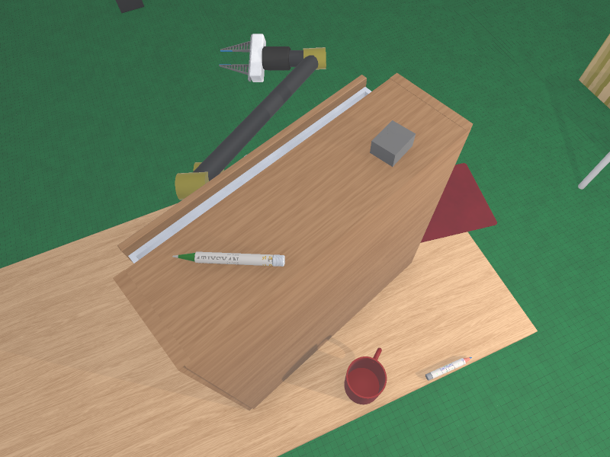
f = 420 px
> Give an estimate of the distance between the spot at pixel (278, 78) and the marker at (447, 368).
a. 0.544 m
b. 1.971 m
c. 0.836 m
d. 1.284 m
b
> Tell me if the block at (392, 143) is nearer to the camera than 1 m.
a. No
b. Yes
b
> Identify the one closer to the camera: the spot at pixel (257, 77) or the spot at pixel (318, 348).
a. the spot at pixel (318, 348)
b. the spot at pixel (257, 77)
a
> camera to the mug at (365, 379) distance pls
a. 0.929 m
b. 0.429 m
a
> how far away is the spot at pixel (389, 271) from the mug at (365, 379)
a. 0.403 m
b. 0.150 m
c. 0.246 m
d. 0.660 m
c
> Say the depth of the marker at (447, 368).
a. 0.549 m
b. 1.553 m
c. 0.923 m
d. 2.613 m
c
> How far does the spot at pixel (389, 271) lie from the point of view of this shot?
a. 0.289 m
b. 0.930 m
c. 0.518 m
b
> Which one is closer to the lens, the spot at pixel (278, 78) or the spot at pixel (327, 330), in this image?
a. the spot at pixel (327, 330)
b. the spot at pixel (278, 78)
a
